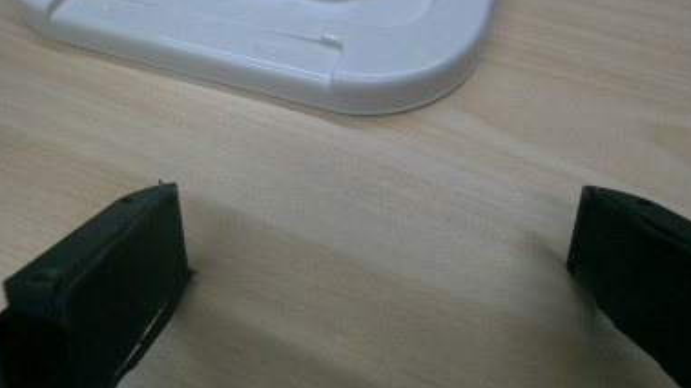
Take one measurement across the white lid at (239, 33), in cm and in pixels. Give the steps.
Physical span: about 13.9 cm
Endpoints: (46, 33), (485, 33)
Span in the image = 485 - 46 = 439 px
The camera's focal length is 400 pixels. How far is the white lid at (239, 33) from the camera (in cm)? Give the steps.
Depth = focal length * physical span / span in the image = 400 * 13.9 / 439 = 12.7 cm
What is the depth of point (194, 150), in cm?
11.2
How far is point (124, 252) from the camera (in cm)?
6.2
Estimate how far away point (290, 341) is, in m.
0.089
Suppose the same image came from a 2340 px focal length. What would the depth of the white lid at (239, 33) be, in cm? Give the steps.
Depth = focal length * physical span / span in the image = 2340 * 13.9 / 439 = 74.1 cm
